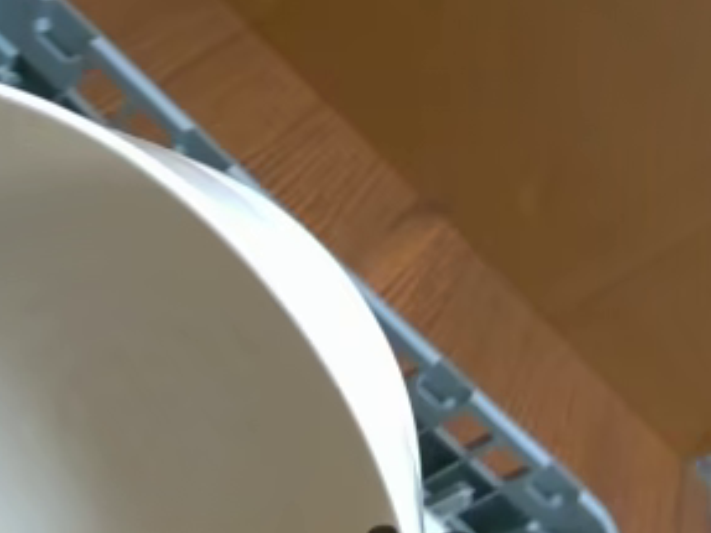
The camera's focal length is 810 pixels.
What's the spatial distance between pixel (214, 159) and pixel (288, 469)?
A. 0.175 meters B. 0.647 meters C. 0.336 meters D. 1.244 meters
C. 0.336 meters
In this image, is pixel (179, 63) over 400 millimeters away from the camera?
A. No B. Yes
B. Yes
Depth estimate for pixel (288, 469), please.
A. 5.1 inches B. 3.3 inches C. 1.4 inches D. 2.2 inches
A. 5.1 inches
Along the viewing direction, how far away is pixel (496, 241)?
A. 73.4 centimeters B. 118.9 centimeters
A. 73.4 centimeters
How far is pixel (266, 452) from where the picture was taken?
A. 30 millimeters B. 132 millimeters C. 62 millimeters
B. 132 millimeters
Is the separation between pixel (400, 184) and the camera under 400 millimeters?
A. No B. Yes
A. No
